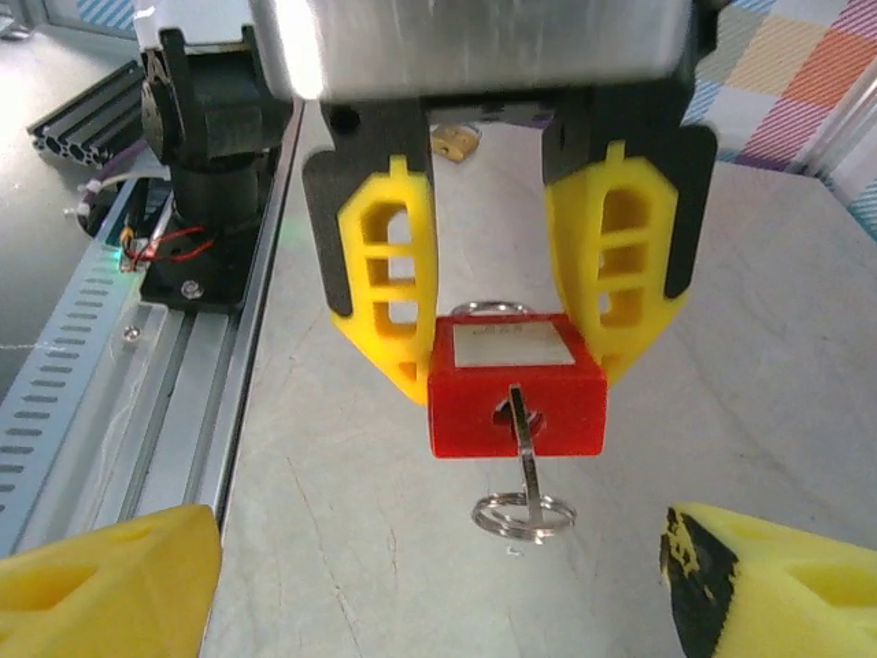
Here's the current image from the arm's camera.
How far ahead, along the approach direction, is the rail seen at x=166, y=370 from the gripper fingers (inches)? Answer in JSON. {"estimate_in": 9.0}
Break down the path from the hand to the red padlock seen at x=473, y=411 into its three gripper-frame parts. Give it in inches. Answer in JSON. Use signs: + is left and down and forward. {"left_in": -0.3, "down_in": -0.2, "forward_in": 1.1}
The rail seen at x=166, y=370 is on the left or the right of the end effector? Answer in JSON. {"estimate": "left"}
